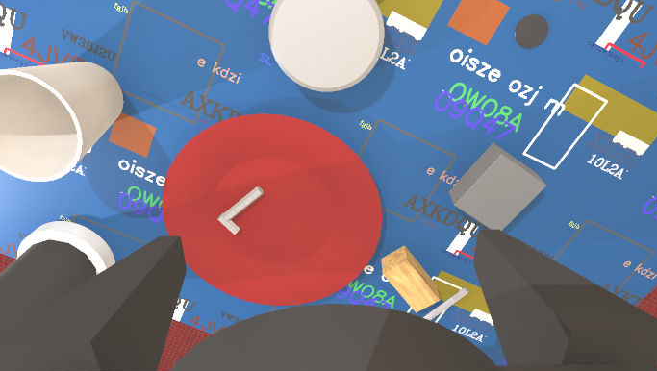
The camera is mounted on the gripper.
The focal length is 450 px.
Tell me how far into the scene the cup at [38, 119] sits, measured from the camera.
36.5 centimeters

How distant is the can at [326, 32] from the coin at [531, 31]?
16.1 centimeters

What's the camera depth reading for the block at [495, 188]?
38.0 centimeters

The can at [326, 32] vs the hex key at [239, 209]: is the first one farther from the camera?
no

Please tell me whether the coin at [531, 31] or the spot at pixel [201, 233] is farther from the camera.
the spot at pixel [201, 233]

Could you estimate how much farther the spot at pixel [166, 232] is from the camera than the spot at pixel [645, 12]?
11.2 centimeters

Which has the lower depth value, the plate at [287, 224] or the spot at pixel [560, 105]?
the spot at pixel [560, 105]

